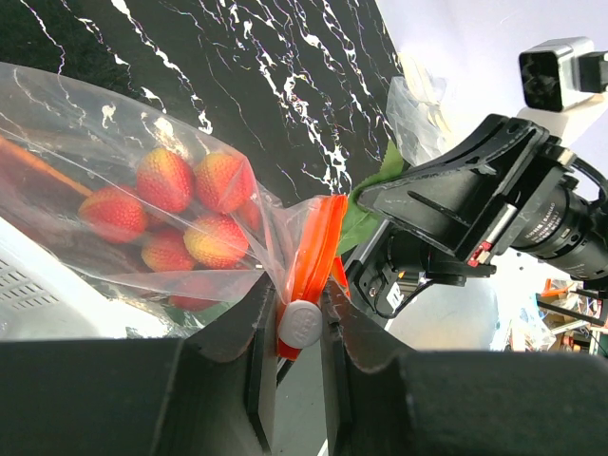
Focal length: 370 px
camera to the spot at pixel (43, 410) longer than camera to the spot at pixel (583, 104)?
Nope.
what depth is the spot at pixel (450, 120) at
[cm] Leave out the unit.
53.0
I want to know how far the spot at pixel (411, 151) is from the camera. [cm] Leave out the unit.
56.9
Find the distance between the spot at pixel (411, 151) and the spot at pixel (426, 53). [cm] Leave out the unit.
21.2
Depth of the spot at pixel (426, 53) from the viewer in cm? Leave out the unit.
64.9
How far does the camera sit from the spot at pixel (142, 57) in cm? Leave out the unit.
32.9
the depth at the spot at pixel (185, 88) in cm? Leave out the unit.
35.6
Say how far the spot at pixel (142, 57) is from the spot at pixel (450, 120). [cm] Leave out the unit.
40.7
